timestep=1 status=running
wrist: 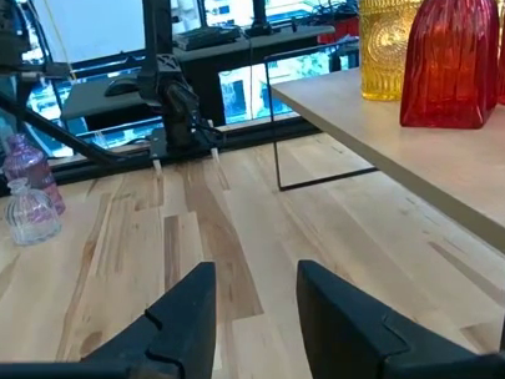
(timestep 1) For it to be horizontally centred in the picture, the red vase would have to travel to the left.
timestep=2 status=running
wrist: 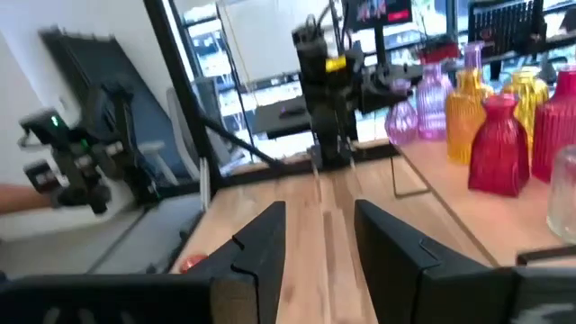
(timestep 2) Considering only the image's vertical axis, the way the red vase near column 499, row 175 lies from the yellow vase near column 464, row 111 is down.
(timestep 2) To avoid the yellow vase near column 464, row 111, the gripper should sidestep left.
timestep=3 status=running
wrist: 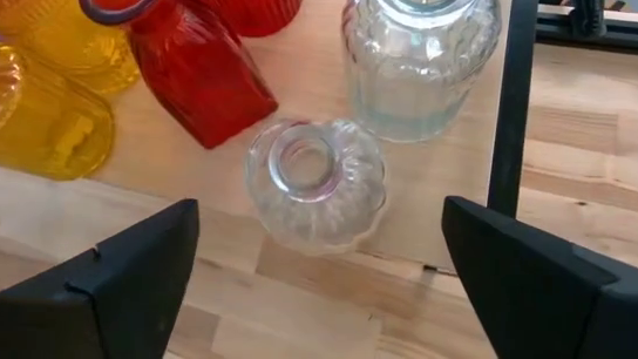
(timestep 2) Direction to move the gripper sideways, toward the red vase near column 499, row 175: right.
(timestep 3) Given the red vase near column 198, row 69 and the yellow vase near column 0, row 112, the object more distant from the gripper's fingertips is the yellow vase.
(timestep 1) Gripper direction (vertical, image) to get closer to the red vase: up.
